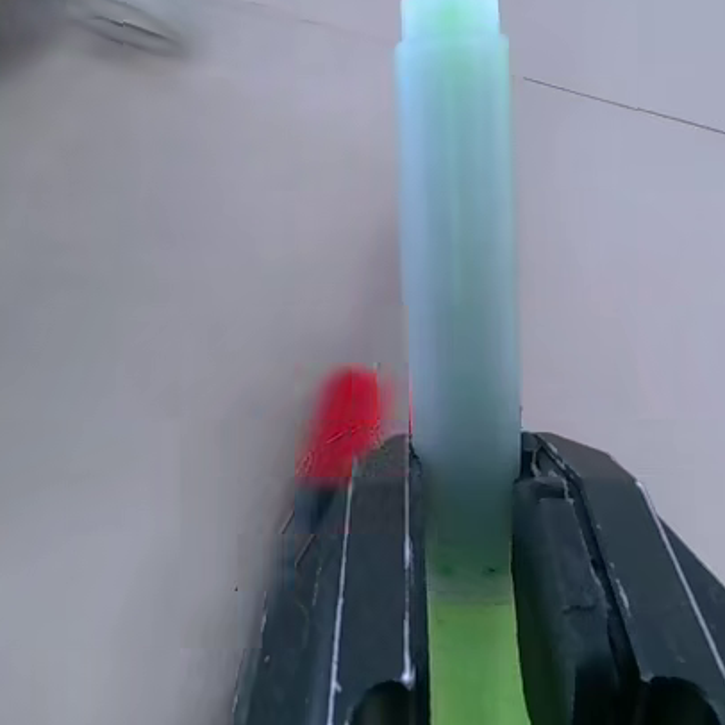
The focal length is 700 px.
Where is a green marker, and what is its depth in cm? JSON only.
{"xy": [458, 233], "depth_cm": 8.1}
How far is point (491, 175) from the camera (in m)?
0.081
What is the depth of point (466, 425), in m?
0.084
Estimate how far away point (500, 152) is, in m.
0.082
